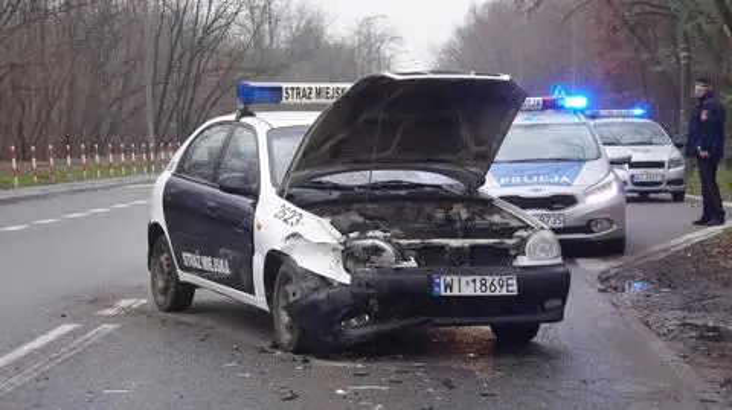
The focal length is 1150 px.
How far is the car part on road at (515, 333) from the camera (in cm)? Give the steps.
Edge pixels: (491, 329), (540, 327)
Physical size ≈ 33.0 cm
Size in pixels = √((540 − 491)² + (329 − 327)²) = 49 px
Depth = focal length × physical size / size in pixels = 1150 × 33.0 / 49 = 774.5 cm
